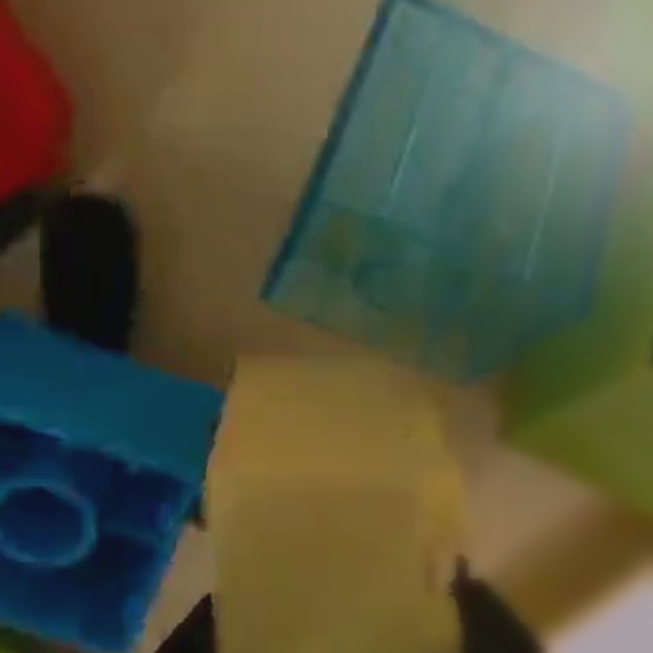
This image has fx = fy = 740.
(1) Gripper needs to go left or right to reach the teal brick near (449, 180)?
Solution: right
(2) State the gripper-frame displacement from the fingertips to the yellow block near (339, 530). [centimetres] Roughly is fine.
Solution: left by 0, then up by 3, then back by 2
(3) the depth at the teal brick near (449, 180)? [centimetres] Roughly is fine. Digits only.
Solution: 8
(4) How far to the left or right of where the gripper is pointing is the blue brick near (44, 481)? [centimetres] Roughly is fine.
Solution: left by 4
